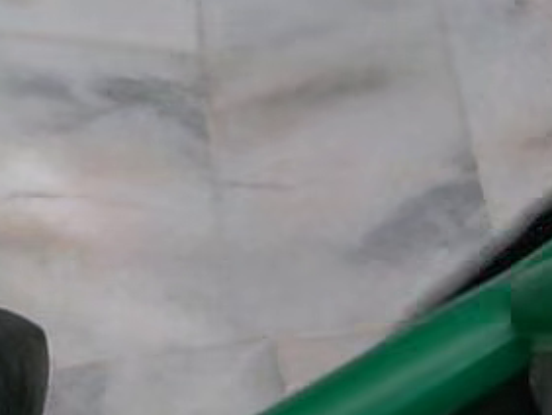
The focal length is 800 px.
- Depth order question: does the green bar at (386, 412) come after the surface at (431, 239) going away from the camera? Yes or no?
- no
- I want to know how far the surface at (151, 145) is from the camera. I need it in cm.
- roughly 88.1 cm
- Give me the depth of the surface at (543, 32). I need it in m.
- roughly 1.060 m
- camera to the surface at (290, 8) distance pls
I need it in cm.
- roughly 100.2 cm
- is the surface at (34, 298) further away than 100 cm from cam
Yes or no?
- no
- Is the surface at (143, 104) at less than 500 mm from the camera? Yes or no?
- no
